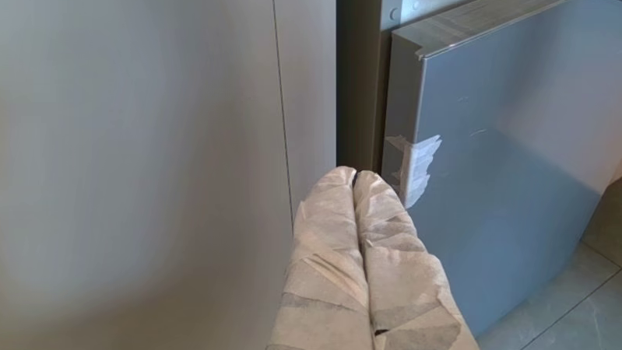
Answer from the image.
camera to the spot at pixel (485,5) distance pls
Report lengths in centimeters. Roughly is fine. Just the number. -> 53
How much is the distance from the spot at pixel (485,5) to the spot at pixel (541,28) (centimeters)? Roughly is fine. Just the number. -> 7
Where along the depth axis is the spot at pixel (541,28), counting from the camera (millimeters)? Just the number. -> 535
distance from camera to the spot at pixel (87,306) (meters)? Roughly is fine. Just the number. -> 0.45
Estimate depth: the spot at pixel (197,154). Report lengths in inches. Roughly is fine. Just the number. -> 18
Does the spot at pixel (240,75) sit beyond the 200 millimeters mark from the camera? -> Yes.
